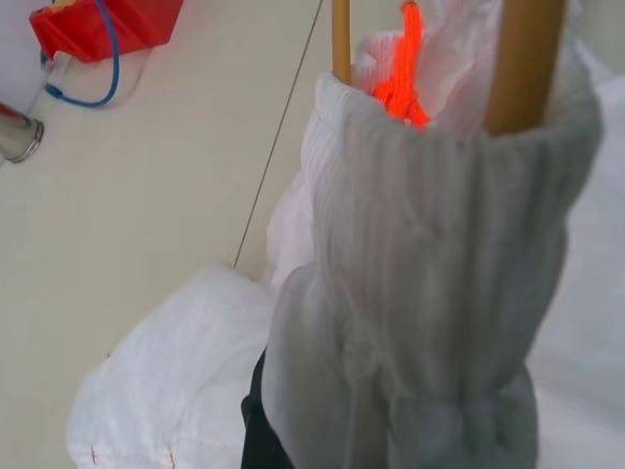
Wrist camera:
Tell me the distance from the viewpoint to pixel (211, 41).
Around 429 millimeters

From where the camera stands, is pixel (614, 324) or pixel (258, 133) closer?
Pixel (614, 324)

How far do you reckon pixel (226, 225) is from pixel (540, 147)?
Around 247 millimeters

